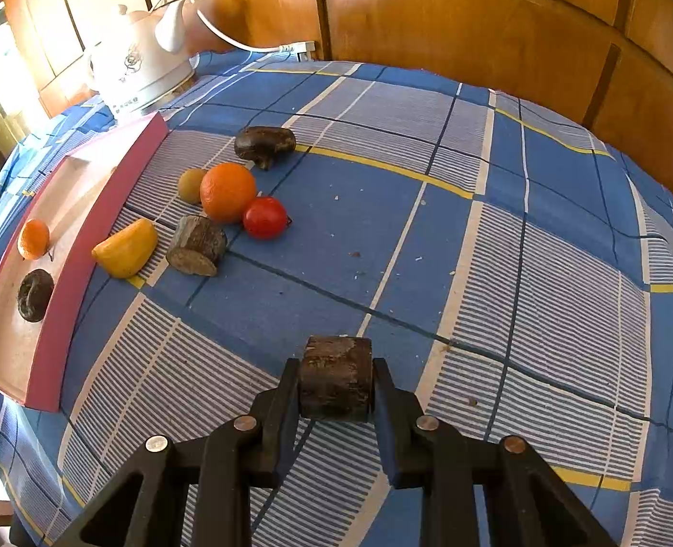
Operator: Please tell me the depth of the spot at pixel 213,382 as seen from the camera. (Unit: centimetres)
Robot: Roughly 13.4cm.
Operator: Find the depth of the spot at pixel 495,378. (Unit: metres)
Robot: It's roughly 0.127m from the lens.
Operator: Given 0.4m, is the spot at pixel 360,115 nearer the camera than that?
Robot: yes
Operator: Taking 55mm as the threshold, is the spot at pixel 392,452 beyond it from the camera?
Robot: yes
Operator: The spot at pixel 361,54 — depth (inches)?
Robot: Close to 13.6in.
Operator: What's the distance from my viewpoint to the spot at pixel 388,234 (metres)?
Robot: Looks like 0.177m.
